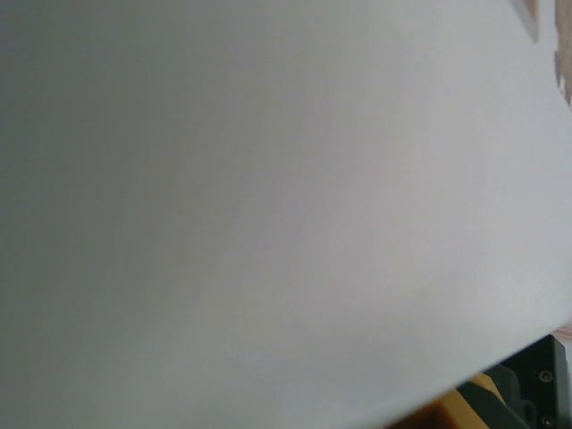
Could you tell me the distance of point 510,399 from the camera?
0.12m

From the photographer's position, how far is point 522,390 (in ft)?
0.43

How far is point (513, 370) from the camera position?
5.33 inches

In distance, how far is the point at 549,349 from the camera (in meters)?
0.13

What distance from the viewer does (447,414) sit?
0.05 m
